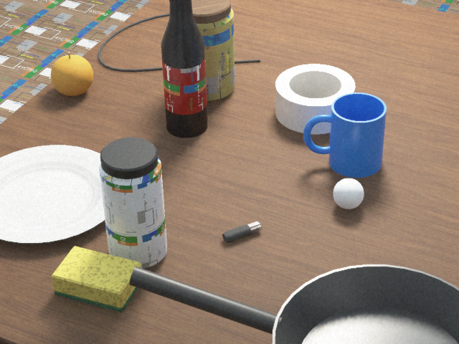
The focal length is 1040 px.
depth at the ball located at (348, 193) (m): 1.3
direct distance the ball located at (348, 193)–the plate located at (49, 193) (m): 0.4
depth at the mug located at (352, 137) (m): 1.4
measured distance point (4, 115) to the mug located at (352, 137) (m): 1.8
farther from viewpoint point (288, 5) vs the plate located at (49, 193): point (288, 5)
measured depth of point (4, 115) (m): 3.0
